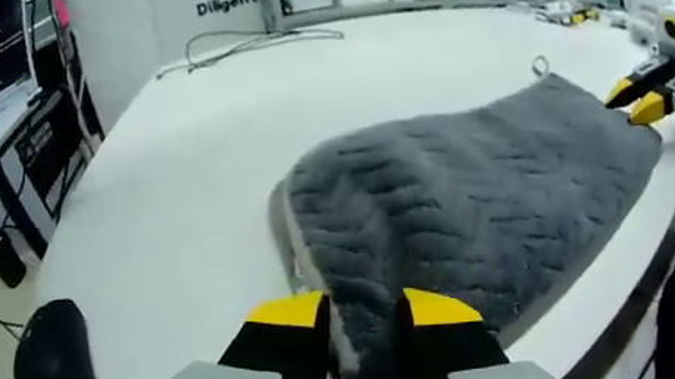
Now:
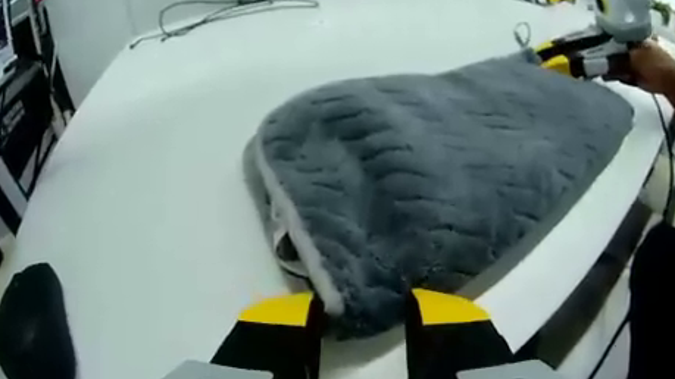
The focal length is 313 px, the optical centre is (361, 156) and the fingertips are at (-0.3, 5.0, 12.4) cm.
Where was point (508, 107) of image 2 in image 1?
[536, 149]
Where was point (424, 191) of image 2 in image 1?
[449, 251]
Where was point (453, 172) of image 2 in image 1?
[479, 226]
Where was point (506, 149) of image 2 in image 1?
[534, 196]
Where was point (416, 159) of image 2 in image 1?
[442, 215]
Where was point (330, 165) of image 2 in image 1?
[356, 220]
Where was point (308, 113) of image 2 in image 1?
[335, 164]
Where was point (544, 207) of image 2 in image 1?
[571, 257]
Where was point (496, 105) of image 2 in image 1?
[524, 146]
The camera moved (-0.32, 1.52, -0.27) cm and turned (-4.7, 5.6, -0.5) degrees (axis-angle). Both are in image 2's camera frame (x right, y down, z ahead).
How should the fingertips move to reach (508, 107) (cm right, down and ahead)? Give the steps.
Same point in image 1: (536, 149)
Lens distortion: too large to triangulate
Depth: about 22.4 cm
Right of the camera: about 11.5 cm
Down from the camera: about -3.8 cm
Offset = (right, down, depth) - fingertips = (11.5, -3.8, 22.4) - (-0.3, 5.0, 12.4) = (11.8, -8.8, 10.0) cm
Is that point where the fingertips would close? no
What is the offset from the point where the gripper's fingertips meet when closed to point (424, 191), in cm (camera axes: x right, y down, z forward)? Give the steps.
Same point in image 1: (449, 251)
Lens distortion: too large to triangulate
Depth: about 14.1 cm
Right of the camera = (x - centre x) * depth / focal length = (424 - 361) * 14.1 / 313 = 2.8 cm
Down from the camera = (y - centre y) * depth / focal length = (191 - 156) * 14.1 / 313 = 1.6 cm
Offset = (right, down, depth) - fingertips = (2.8, 1.6, 14.1) - (-0.3, 5.0, 12.4) = (3.1, -3.4, 1.7) cm
Is that point where the fingertips would close? no
